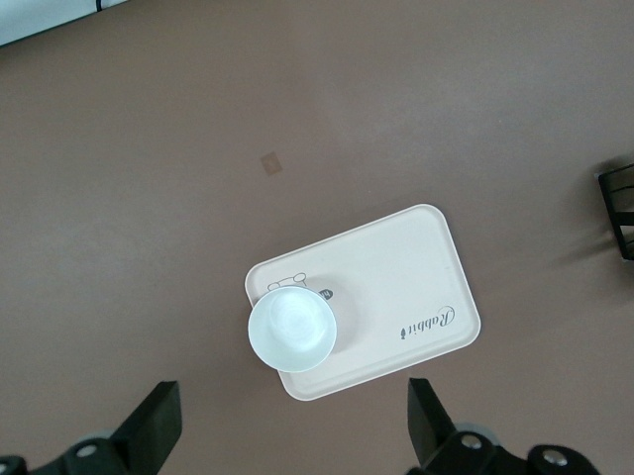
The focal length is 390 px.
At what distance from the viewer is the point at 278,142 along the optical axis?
1.809 ft

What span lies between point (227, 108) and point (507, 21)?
1.347 ft

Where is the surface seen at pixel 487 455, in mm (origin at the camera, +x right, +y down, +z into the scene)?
(43, 55, 98)

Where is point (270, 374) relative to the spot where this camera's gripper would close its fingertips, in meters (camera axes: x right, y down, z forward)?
(-0.064, 0.139, 0.415)

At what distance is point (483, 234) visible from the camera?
552mm

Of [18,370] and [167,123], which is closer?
[167,123]

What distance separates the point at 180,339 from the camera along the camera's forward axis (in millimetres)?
579

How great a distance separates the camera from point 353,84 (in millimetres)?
542

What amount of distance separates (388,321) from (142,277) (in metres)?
0.374

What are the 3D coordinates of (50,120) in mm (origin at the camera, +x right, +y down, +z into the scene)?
(-397, -179, 559)

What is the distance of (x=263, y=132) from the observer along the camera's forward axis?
0.551 metres

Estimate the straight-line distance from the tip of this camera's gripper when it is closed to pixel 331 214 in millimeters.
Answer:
407

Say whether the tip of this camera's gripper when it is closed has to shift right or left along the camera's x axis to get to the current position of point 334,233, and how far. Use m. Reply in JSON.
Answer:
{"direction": "right", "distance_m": 0.031}

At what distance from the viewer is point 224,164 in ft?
1.826

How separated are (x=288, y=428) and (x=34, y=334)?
1.372 feet

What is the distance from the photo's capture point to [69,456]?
10.1 centimetres

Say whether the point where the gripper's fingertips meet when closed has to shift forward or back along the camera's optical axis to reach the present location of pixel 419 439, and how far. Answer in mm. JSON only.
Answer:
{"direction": "back", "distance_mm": 33}

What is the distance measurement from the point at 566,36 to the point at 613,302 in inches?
15.13

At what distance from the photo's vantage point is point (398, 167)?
549 mm

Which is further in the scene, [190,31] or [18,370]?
[18,370]

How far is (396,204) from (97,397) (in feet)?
1.788

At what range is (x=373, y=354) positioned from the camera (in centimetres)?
56.9

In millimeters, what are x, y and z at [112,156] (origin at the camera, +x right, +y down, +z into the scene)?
(-305, -125, 561)

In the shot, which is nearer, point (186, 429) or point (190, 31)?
point (190, 31)

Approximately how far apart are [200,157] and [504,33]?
0.463m
